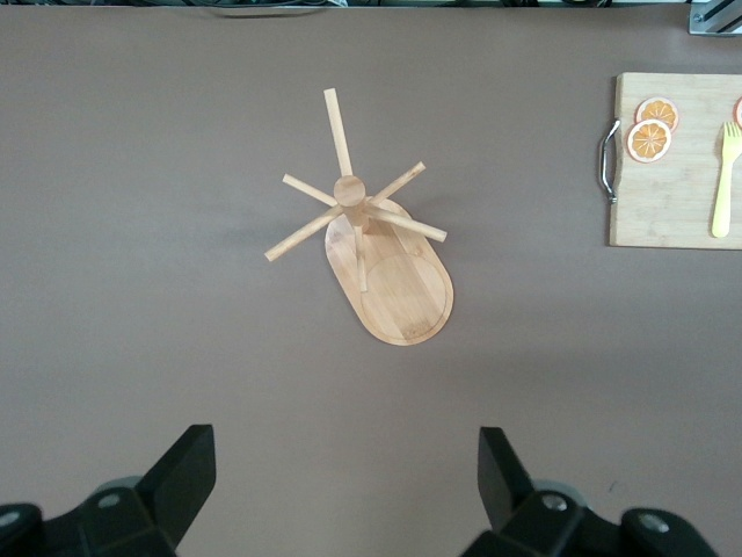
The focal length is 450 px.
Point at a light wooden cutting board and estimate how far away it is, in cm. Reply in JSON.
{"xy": [663, 209], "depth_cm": 62.0}
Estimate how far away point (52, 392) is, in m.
0.64
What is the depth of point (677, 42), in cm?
62.5
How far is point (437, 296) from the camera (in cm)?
63.1
